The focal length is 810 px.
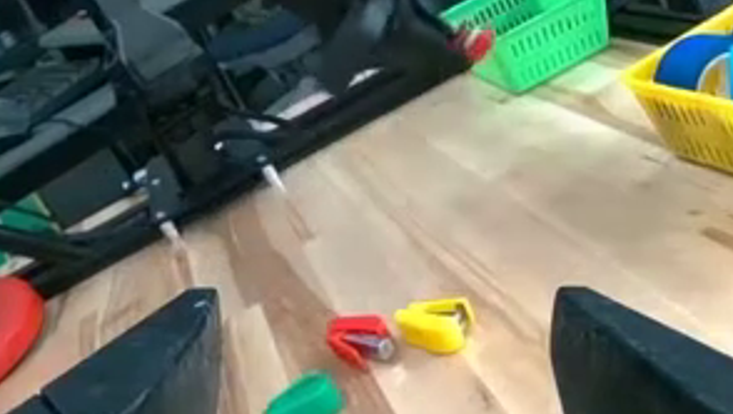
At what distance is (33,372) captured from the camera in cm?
61.4

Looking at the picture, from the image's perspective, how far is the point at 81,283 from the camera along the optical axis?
0.743 meters

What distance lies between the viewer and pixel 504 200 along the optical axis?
1.743 feet

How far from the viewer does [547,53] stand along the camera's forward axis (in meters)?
0.660

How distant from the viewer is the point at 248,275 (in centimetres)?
60.0

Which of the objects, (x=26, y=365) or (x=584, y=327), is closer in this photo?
(x=584, y=327)

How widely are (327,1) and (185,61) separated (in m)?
0.228

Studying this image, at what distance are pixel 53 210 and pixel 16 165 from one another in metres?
0.088

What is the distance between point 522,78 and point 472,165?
11.0 cm

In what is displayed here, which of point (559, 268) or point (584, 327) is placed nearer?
point (584, 327)

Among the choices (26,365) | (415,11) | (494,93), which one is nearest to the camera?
(415,11)

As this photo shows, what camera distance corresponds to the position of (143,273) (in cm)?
69.5

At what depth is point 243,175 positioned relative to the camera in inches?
29.42

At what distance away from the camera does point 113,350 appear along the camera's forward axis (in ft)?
0.277

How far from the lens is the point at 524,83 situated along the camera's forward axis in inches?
26.25

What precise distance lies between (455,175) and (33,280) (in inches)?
16.37

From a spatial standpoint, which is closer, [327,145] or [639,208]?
[639,208]

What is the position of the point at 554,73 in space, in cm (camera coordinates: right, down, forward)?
(15.3, -11.0, 66.8)

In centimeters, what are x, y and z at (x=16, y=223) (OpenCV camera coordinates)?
(-33.5, 1.5, 75.3)

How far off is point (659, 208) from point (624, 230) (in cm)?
2.4

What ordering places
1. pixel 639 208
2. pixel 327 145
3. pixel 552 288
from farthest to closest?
pixel 327 145
pixel 639 208
pixel 552 288

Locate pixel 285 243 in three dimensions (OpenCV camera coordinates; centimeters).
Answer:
(-6.3, 2.8, 62.4)

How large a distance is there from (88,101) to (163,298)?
2.104 ft
